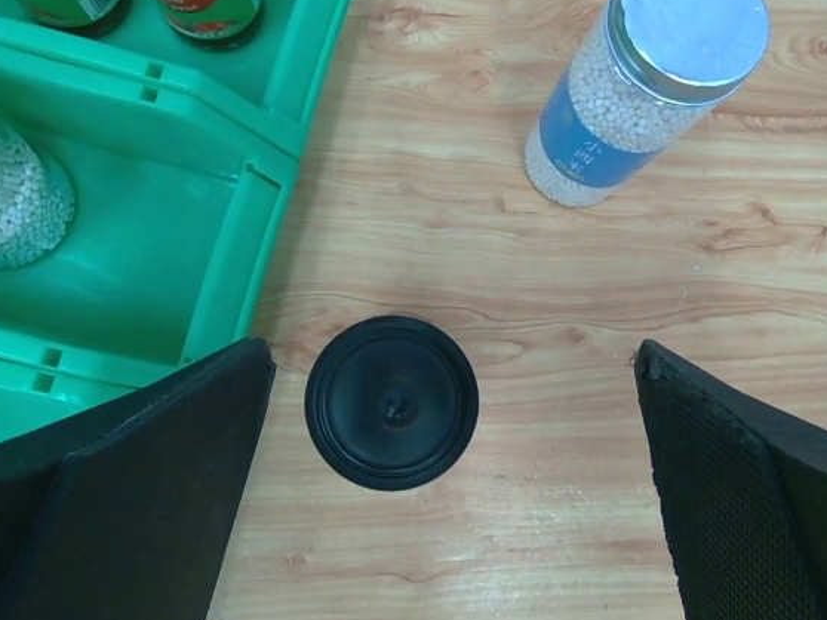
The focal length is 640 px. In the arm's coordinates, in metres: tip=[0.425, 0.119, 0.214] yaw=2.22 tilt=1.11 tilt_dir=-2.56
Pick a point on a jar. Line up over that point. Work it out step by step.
Jar: pixel (672, 51)
Spot straight below the gripper: (426, 379)
Error right in the picture ≈ 0.081 m
Error up in the picture ≈ 0.110 m
Picture right, in the arm's axes = (cos(yaw), sin(yaw)) = (cos(2.22), sin(2.22)) = (-0.605, 0.797)
Picture up, in the arm's axes = (-sin(yaw), cos(yaw)) = (-0.797, -0.605)
Move = error right × picture right + error up × picture up = 0.081 × (-0.605, 0.797) + 0.110 × (-0.797, -0.605) = (-0.137, -0.002) m
Goal = tip + move = (0.425, 0.119) + (-0.137, -0.002) = (0.288, 0.117) m
Distance to move = √((-0.137)² + (-0.002)²) = 0.137 m
Lined up before the move (within 0.02 m)? 0.137 ≥ 0.02, so no
